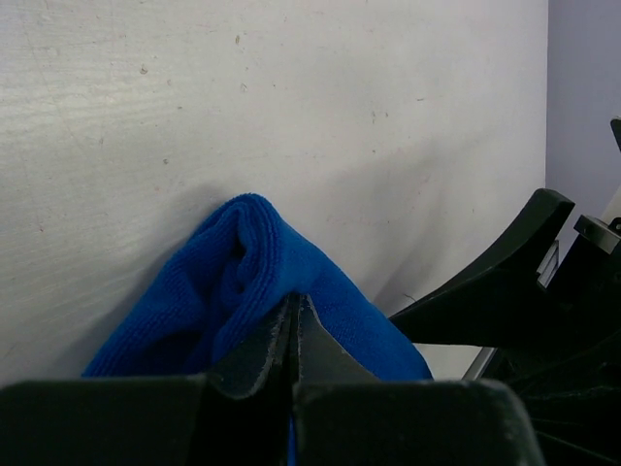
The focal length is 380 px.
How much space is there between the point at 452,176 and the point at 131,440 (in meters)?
0.327

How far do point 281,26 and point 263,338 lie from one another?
0.142 metres

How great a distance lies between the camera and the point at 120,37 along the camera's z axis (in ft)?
0.398

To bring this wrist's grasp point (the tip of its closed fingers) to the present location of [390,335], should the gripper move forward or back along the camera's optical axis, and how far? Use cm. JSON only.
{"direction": "forward", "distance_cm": 2.5}

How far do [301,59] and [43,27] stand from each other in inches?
4.16

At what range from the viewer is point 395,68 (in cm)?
24.3

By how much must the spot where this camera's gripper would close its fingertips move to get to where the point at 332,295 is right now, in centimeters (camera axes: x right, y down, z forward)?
(1.5, 0.0, 1.0)

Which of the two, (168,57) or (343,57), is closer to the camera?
(168,57)

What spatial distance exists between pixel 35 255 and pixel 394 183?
0.656 feet

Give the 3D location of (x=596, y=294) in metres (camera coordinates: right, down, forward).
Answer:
(0.134, 0.028, 0.179)

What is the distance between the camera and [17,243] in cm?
10.6

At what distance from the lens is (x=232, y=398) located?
0.135 feet

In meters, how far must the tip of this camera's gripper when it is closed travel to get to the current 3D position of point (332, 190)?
0.077

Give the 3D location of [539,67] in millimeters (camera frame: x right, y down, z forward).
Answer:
(298, -226, 502)

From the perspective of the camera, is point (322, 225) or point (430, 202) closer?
point (322, 225)

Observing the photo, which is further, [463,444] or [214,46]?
[214,46]

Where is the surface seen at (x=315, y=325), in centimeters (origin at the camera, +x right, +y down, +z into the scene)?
(0.0, 2.5, 10.7)

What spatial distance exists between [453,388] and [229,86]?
0.149 meters

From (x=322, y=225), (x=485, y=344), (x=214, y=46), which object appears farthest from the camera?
(x=485, y=344)

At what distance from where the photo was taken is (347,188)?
0.708 ft

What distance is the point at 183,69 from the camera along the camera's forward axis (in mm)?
138

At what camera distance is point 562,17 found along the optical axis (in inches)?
21.65

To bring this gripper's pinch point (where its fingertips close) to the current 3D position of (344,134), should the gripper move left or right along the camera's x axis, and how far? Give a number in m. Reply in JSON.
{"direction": "right", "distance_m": 0.024}

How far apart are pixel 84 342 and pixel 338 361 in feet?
0.289

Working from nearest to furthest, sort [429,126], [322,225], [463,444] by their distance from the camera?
1. [463,444]
2. [322,225]
3. [429,126]

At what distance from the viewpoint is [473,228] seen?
1.207ft

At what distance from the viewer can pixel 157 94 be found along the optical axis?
5.18 inches
